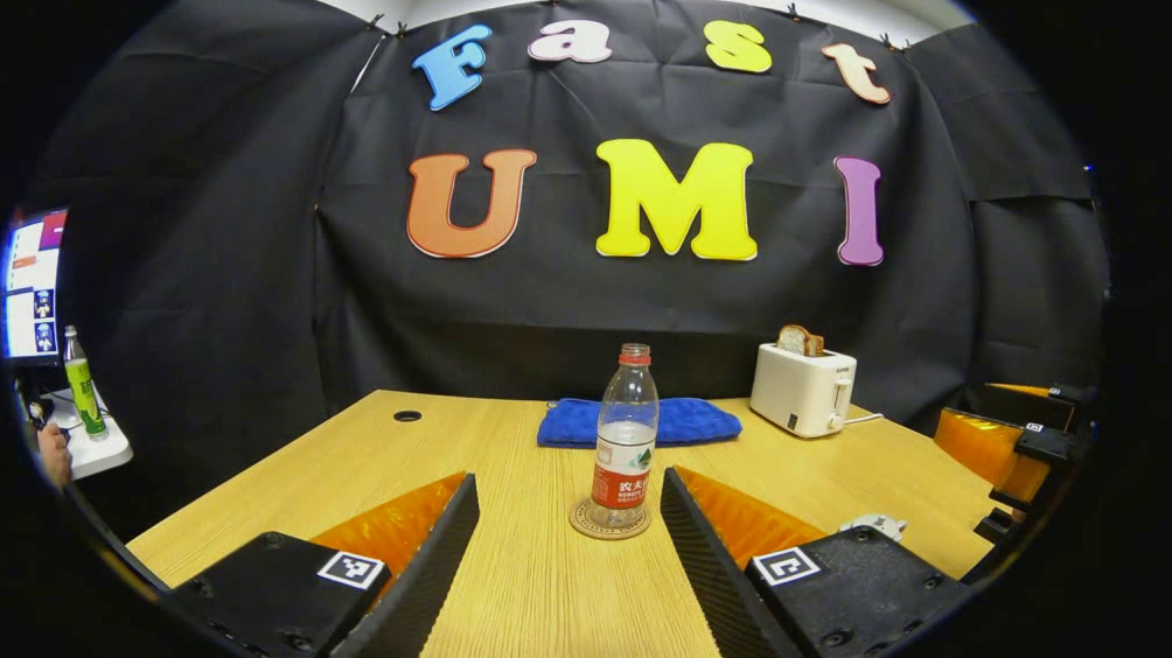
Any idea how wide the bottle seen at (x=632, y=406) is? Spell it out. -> Six centimetres.
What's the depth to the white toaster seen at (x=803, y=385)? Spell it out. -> Fifty-four centimetres.
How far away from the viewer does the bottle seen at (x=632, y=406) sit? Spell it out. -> Thirty-three centimetres.
